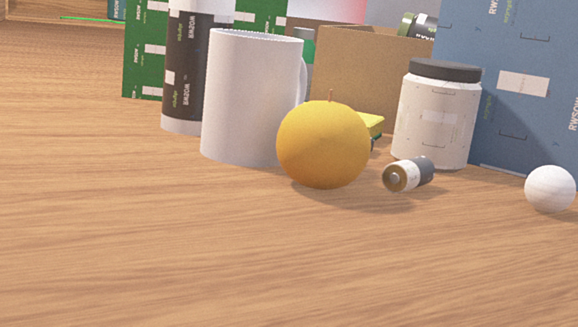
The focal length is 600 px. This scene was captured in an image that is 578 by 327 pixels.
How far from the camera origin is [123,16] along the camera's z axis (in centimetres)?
196.3

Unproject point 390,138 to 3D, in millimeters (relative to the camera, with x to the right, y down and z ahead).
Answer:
(123, -30, 729)

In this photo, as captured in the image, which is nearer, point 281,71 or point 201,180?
point 201,180

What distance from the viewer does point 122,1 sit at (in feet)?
6.392

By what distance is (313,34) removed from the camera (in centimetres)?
82.4

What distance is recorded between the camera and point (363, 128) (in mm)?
473

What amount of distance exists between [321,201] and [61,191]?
18.9 cm

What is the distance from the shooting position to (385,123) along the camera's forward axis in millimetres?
752

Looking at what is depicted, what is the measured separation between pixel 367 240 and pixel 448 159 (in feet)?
0.727

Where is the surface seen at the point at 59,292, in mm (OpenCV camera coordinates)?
(-108, 61, 284)

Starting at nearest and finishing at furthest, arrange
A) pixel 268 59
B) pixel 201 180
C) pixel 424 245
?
pixel 424 245 < pixel 201 180 < pixel 268 59

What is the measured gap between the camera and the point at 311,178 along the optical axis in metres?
0.468

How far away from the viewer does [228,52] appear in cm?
51.2

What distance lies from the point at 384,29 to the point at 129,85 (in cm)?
51.4

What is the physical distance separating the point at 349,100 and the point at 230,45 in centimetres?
28.0

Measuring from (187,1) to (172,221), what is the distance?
27.9cm

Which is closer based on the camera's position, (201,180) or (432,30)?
(201,180)

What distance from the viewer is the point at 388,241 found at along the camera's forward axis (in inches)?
15.74

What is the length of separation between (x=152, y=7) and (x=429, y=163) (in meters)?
0.411

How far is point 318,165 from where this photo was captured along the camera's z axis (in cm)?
45.8

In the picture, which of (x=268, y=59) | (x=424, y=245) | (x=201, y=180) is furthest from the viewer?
(x=268, y=59)

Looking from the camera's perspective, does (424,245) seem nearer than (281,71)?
Yes

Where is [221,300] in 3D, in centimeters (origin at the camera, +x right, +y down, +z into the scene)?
(-3.3, 6.7, 29.6)
